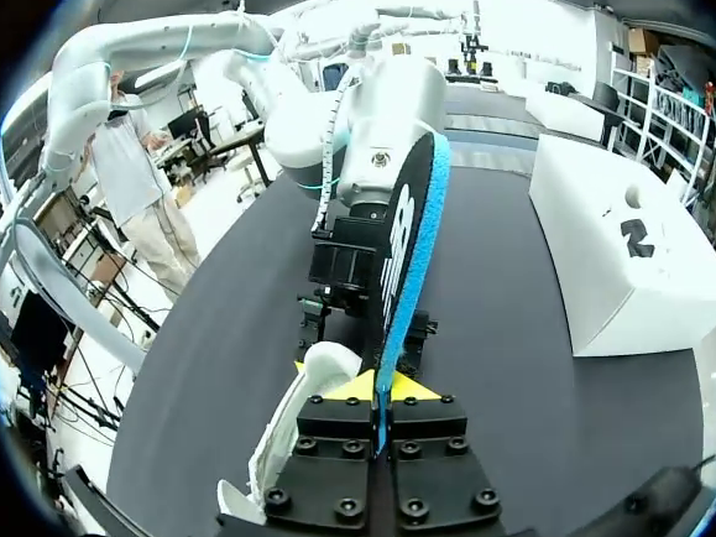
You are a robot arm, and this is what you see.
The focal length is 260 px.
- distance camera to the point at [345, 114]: 25 centimeters
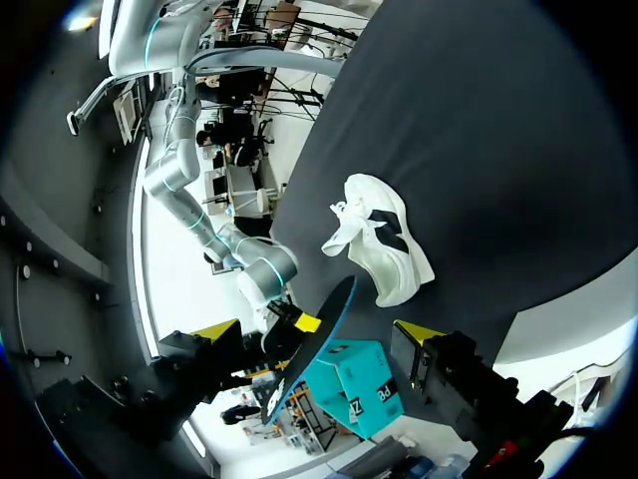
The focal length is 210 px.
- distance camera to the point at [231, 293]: 308 centimeters
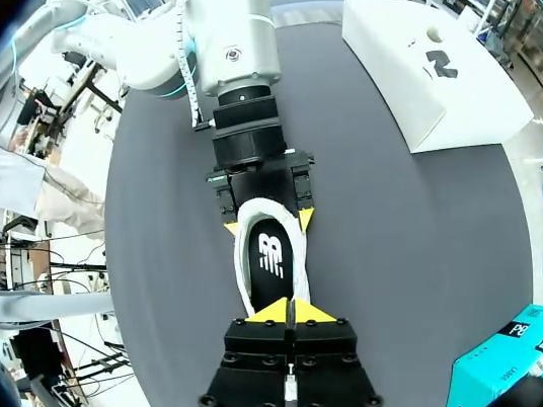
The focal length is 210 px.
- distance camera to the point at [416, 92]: 23 centimeters
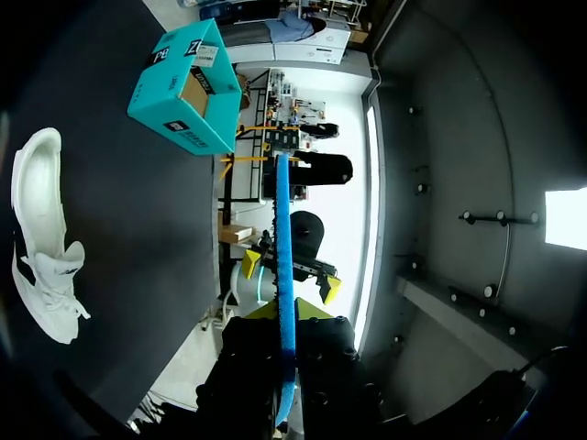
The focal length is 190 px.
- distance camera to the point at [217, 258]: 96 centimeters
